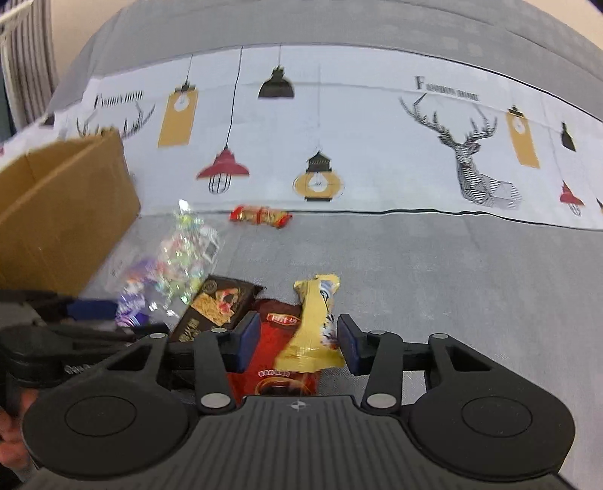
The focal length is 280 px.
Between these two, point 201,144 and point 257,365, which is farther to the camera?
point 201,144

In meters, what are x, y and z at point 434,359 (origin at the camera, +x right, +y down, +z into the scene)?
(0.041, 0.032, 0.075)

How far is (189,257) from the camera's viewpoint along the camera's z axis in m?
0.26

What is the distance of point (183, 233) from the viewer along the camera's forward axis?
0.28 m

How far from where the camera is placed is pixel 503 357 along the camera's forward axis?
174 millimetres

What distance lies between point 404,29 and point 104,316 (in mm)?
610

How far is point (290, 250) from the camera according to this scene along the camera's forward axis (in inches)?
11.30

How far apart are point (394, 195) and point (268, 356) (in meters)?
0.26

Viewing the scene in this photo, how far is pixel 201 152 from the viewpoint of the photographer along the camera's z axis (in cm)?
38.8

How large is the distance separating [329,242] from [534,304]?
23.2 cm

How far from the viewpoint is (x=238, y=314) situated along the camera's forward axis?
0.683ft

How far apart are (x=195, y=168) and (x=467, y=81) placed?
0.50 meters

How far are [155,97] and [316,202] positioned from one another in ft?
1.20

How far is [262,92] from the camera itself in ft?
1.29

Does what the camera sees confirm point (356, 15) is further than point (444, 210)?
Yes

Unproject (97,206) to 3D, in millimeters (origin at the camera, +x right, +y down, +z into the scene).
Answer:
(-246, -57, 273)

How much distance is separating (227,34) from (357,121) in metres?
0.31

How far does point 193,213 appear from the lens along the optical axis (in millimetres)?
347

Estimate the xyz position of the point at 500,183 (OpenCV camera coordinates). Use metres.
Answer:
(0.312, -0.109, 0.347)

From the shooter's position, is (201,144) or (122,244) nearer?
(122,244)

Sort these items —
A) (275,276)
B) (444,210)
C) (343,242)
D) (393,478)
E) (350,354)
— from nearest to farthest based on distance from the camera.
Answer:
(393,478) < (350,354) < (275,276) < (343,242) < (444,210)

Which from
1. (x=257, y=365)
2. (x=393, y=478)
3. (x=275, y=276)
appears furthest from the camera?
(x=275, y=276)

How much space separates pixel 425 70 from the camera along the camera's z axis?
1.243 feet
